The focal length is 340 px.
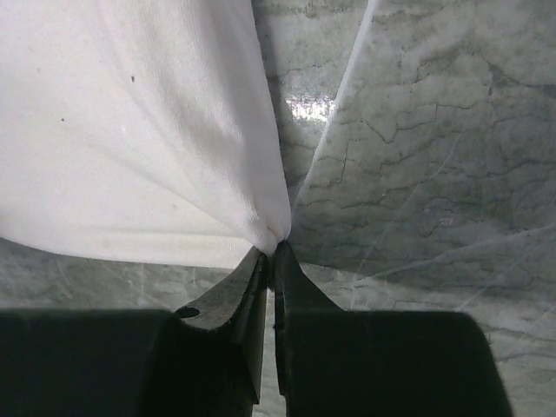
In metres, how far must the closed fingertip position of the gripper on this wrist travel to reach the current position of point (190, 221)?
0.039

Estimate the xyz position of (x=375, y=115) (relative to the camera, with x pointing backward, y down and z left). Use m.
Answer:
(-0.104, -0.028, -0.028)

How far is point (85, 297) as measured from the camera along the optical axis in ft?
0.870

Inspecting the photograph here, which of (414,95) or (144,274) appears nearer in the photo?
(414,95)

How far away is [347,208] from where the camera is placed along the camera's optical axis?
12.7cm

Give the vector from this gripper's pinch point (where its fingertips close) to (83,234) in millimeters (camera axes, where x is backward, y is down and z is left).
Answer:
(-36, -3, 105)

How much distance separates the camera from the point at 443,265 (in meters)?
0.125

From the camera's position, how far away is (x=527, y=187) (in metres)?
0.099

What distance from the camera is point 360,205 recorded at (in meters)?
0.124

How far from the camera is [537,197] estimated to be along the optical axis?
0.100 meters

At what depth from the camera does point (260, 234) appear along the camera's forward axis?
0.430 ft

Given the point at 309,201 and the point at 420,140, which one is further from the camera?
the point at 309,201

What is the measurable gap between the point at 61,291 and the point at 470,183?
0.306 meters

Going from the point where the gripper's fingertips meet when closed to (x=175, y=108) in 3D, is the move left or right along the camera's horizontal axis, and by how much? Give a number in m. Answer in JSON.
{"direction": "left", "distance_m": 0.030}

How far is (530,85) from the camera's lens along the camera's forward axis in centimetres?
8.5

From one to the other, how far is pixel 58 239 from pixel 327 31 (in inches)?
7.34

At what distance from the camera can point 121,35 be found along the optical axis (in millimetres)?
103

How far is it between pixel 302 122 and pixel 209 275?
0.106 meters

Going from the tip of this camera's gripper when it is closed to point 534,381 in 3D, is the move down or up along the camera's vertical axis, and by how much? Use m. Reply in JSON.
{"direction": "down", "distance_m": 0.054}

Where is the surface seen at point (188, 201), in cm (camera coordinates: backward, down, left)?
(-14.5, -0.2, 4.1)

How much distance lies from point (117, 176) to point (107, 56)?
5.5 centimetres

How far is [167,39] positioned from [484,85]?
0.291 ft

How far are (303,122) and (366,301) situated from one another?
0.084 metres

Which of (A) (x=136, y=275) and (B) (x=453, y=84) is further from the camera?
(A) (x=136, y=275)

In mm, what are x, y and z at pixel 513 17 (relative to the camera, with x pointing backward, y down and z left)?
(-79, -44, -54)

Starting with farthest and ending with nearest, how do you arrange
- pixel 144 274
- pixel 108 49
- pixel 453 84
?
pixel 144 274 → pixel 108 49 → pixel 453 84

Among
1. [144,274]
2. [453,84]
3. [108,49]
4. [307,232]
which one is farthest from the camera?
[144,274]
